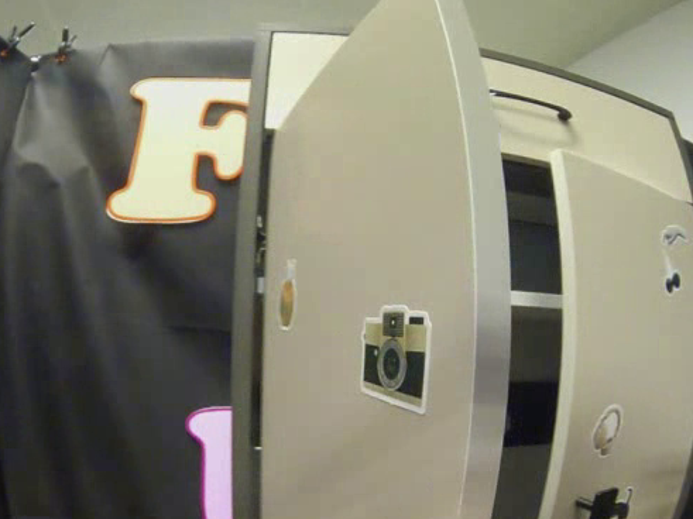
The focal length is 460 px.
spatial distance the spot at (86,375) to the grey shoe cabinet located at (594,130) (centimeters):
76
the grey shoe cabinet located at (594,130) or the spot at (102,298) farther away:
spot at (102,298)
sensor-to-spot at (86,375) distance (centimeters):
56
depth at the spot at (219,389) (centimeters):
60
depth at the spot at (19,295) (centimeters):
52
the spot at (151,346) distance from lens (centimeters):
59
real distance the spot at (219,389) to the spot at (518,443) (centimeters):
48
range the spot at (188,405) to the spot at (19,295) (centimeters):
32
